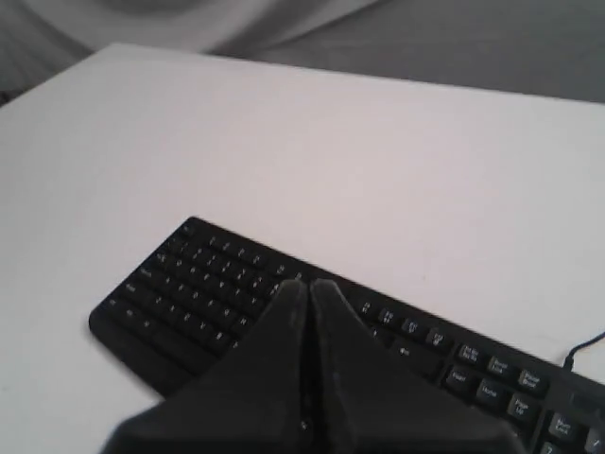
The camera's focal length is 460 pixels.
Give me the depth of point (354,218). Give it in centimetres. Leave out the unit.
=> 48.0
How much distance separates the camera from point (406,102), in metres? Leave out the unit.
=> 0.629
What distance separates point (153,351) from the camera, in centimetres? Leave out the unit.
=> 38.1
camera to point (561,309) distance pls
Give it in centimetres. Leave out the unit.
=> 36.2
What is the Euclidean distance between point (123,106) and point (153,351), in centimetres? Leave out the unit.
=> 51.6
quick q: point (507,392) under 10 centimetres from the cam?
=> No
